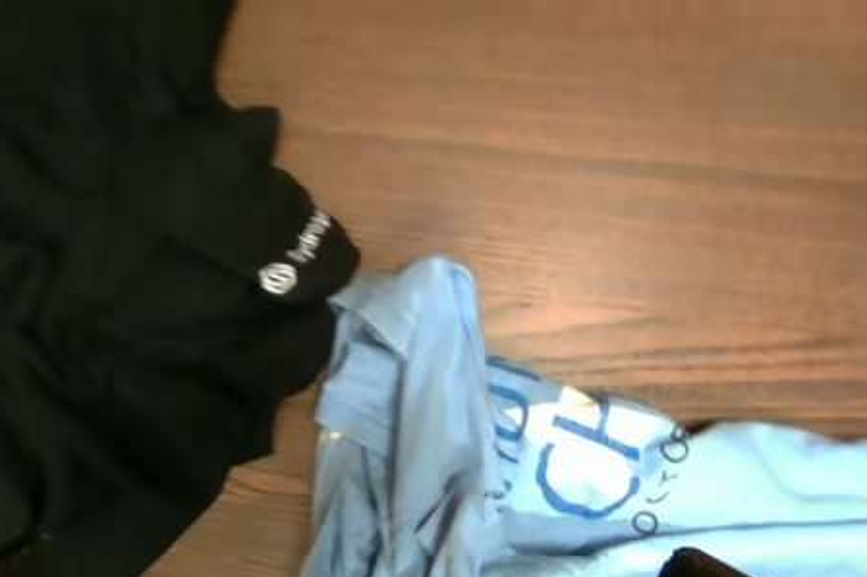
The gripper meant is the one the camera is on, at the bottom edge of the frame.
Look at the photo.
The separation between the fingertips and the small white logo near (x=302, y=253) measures 27.0 centimeters.
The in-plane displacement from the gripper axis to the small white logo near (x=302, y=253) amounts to 3.3 centimeters to the left and 3.4 centimeters down.
